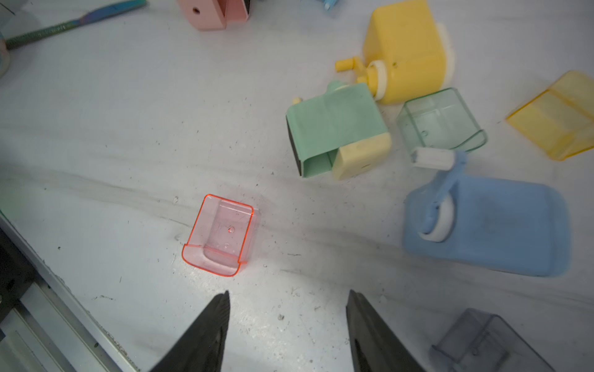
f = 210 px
Relative to the gripper, the light blue sharpener located at <496, 223> is on the right.
To be level with the light blue sharpener located at <496, 223>, the gripper must still advance 4cm.
In the camera picture, the vertical way to aim at the light blue sharpener located at <496, 223> is up.
